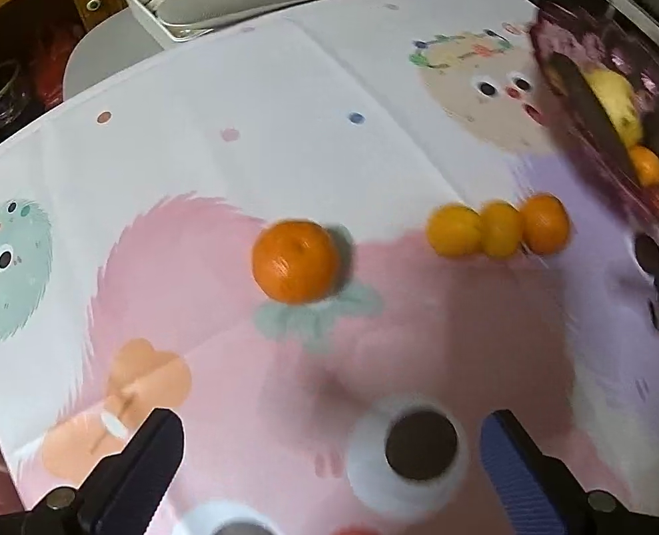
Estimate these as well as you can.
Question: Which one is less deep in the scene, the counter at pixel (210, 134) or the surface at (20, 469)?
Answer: The surface at (20, 469)

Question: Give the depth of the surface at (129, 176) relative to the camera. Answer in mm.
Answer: 256 mm

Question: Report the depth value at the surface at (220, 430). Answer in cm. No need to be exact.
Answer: 20 cm

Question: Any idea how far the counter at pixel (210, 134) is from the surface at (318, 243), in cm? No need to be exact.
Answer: 13 cm

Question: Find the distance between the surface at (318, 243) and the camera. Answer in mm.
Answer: 206 mm

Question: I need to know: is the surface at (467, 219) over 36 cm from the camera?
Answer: No

